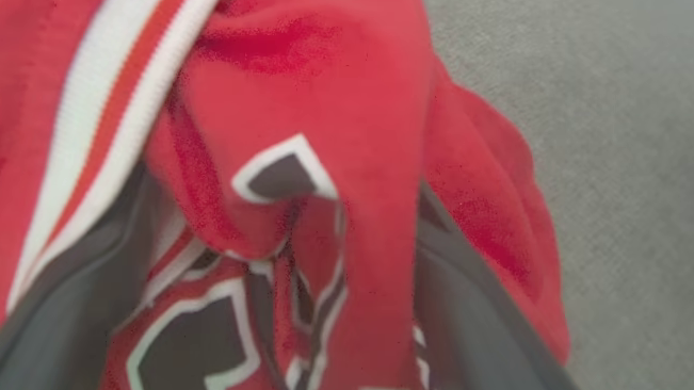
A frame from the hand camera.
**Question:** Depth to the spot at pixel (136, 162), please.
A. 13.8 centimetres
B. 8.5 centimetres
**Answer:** B

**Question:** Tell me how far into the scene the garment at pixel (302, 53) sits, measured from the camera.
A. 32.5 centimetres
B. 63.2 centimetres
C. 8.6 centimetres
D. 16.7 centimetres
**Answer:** C

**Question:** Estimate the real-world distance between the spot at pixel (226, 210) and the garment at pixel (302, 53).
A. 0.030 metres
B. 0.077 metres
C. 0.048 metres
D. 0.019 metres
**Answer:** A

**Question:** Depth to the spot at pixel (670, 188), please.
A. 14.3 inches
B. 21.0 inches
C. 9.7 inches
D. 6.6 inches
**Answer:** C

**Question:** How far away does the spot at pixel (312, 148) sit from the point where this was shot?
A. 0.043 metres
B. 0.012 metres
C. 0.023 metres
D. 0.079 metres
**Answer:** D

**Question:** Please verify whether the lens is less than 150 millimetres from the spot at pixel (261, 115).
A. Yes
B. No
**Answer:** A

